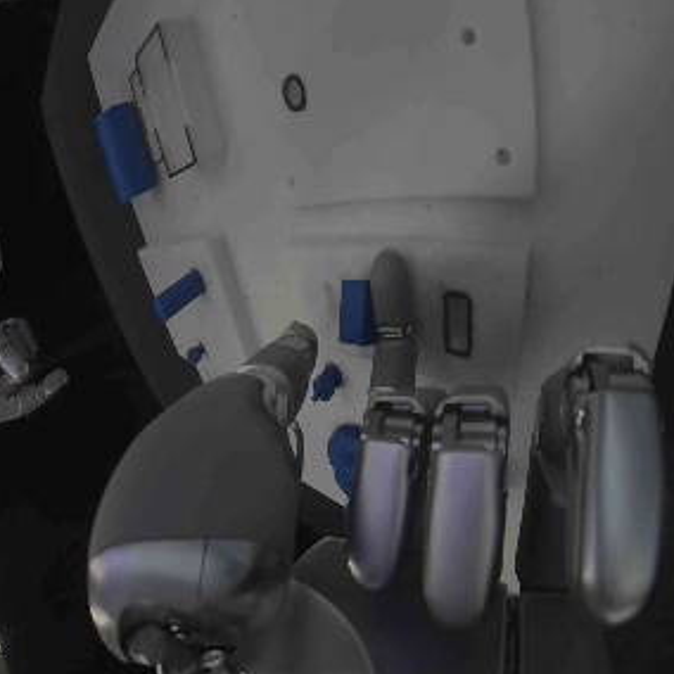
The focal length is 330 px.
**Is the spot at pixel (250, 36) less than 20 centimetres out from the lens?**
yes

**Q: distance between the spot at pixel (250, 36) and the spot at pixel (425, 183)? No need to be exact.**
That's roughly 10 centimetres.

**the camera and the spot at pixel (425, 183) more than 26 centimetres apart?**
no

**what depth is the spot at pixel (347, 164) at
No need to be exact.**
The camera is 12 centimetres from the spot at pixel (347, 164).

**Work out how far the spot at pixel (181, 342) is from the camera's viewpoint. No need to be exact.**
The camera is 32 centimetres from the spot at pixel (181, 342).

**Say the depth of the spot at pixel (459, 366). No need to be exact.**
Estimated at 13 centimetres.

